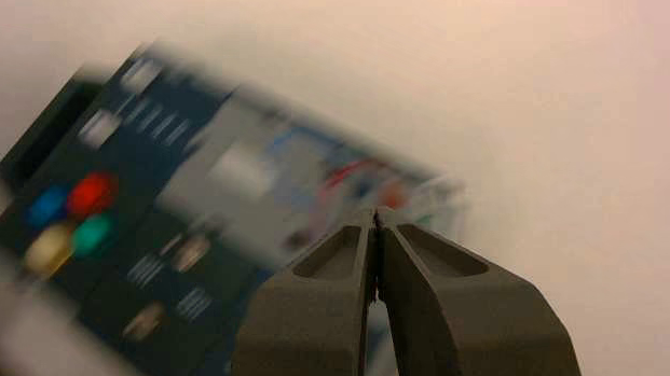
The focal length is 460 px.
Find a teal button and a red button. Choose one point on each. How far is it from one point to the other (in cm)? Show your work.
Teal button: at (93, 233), depth ≈ 34.1 cm
Red button: at (93, 195), depth ≈ 35.2 cm
Gap in the image plane ≈ 2.8 cm
Depth gap = 35.2 - 34.1 = 1.1 cm
Total distance = √(gap in the image plane² + depth gap²) = √(2.8² + 1.1²) = 3.0 cm
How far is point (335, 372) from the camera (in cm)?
6.9
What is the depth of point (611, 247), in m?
0.376
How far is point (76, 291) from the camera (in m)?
0.330
